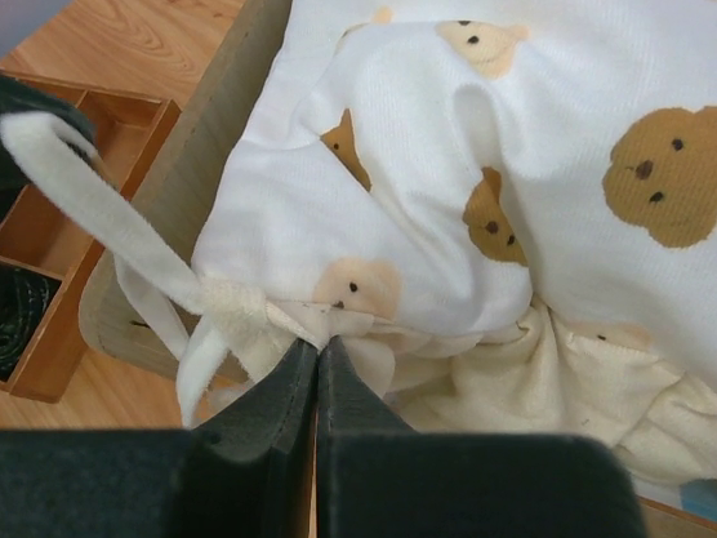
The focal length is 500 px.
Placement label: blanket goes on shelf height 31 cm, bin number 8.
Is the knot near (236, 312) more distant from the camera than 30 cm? no
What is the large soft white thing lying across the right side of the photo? A piece of fabric, like a blanket
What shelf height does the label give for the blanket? The label gives a shelf height of 31 cm.
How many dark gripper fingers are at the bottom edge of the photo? There are two dark gripper fingers.
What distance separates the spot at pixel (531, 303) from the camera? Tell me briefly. I'd estimate 18.4 cm.
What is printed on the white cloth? It has simple animal faces in brown and beige printed on it.
